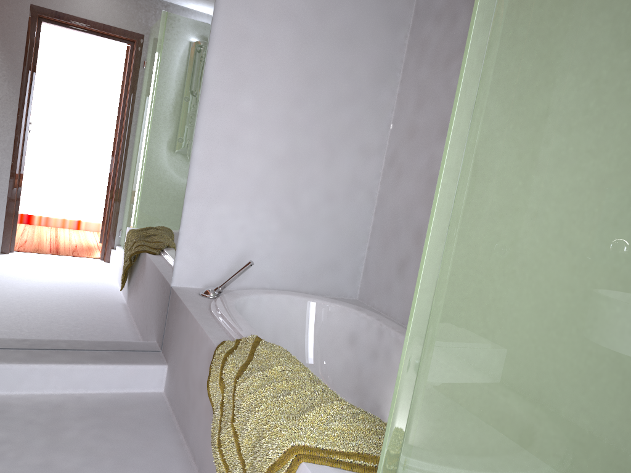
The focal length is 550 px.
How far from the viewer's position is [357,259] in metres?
3.04

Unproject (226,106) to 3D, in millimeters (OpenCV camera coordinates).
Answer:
(-420, -614, 2575)

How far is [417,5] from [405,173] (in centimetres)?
90

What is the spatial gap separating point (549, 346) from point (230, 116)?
2.10m

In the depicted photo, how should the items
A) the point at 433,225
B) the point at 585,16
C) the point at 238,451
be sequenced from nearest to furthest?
1. the point at 585,16
2. the point at 433,225
3. the point at 238,451

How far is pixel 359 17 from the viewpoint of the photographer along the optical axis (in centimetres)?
279

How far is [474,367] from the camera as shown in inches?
35.0

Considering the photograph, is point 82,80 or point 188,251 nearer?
point 82,80

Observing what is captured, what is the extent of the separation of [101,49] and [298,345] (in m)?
1.61

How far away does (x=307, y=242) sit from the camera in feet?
9.48

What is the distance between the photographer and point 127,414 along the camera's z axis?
7.32 feet

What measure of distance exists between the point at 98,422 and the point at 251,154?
1356 mm

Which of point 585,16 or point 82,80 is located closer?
point 585,16

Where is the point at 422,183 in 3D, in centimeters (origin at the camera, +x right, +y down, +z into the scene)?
(52, -26, 268)

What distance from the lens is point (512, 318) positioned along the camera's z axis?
83 centimetres

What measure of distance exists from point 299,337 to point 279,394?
1230 mm

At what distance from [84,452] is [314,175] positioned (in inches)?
64.1

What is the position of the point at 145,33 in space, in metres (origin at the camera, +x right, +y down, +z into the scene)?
(-0.73, -0.87, 2.35)

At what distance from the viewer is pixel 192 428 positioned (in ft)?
6.69

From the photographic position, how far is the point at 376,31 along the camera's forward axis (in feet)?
9.32

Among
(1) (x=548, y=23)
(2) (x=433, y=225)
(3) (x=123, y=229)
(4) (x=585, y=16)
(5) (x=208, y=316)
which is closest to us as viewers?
(4) (x=585, y=16)

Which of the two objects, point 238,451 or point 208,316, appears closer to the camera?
point 238,451

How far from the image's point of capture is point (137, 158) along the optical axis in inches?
95.5
